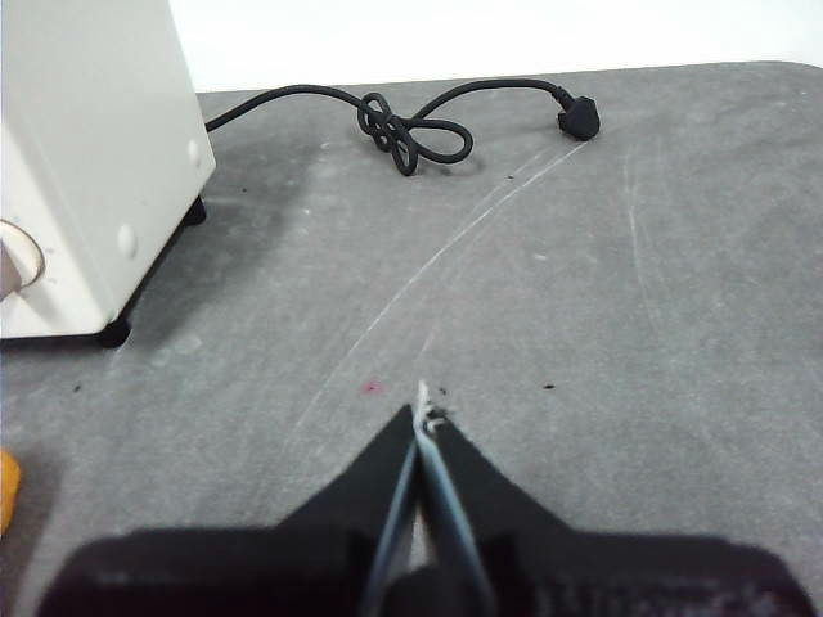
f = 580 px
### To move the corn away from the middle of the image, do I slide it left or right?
left

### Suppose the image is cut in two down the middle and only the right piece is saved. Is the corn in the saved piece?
no

